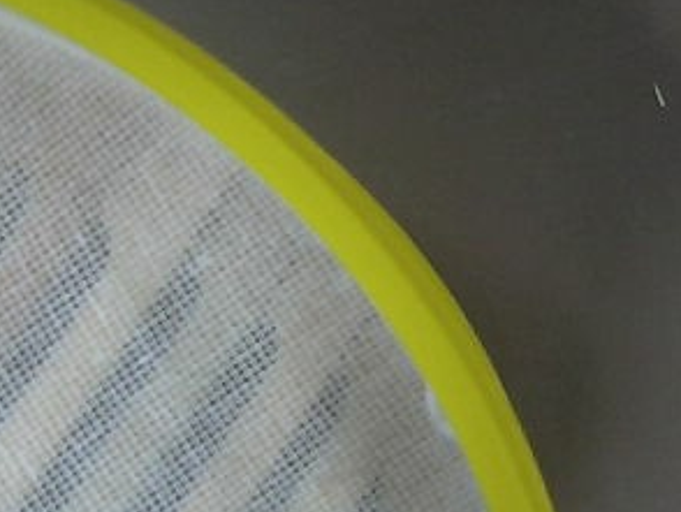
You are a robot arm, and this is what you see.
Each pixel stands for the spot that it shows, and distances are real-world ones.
Between the point at (482, 274) and the point at (320, 353), the distance is 93 millimeters.
Relative to the camera, the point at (320, 353) sits at a depth of 156 millimeters.
In the real scene, the point at (427, 22) and the point at (422, 3) are separated by 4 millimeters, point to point.
The actual distance between the point at (369, 177) and the point at (230, 3) is close to 49 millimeters.
